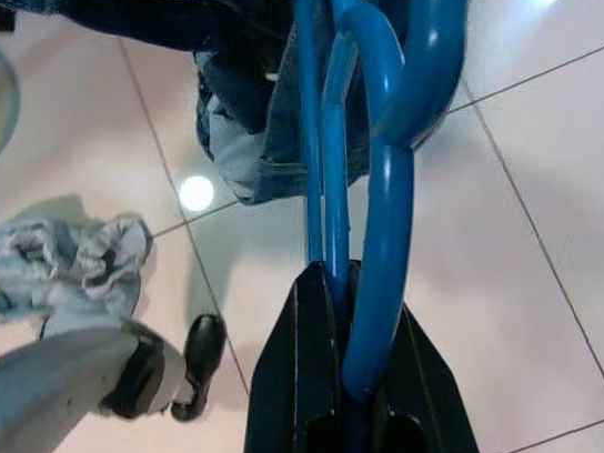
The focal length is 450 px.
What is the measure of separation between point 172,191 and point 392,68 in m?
0.781

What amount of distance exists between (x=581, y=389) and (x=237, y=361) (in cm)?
53.5

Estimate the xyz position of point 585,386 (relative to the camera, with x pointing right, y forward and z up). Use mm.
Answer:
(426, 696, -241)

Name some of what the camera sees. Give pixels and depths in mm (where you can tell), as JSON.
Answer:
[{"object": "rag", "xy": [57, 261], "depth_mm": 755}, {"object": "hanger bars", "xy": [383, 229]}]

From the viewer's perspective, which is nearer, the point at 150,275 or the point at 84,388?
the point at 84,388

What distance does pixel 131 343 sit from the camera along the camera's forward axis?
0.449 metres

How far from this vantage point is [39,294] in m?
0.786

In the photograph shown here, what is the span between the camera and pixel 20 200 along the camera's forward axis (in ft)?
2.804

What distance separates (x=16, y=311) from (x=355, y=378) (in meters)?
0.893

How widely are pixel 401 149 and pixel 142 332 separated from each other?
1.606 ft

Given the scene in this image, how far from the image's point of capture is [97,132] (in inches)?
33.09

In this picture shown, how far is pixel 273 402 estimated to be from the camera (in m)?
0.066

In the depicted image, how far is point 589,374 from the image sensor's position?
69.6 cm

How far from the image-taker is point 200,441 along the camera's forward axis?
0.762 m

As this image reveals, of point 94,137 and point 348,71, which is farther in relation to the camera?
point 94,137

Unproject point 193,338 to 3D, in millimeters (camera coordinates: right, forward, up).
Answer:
(-182, 748, -185)

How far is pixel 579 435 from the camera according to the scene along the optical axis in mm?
694

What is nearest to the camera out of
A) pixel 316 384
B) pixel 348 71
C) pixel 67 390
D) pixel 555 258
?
pixel 316 384
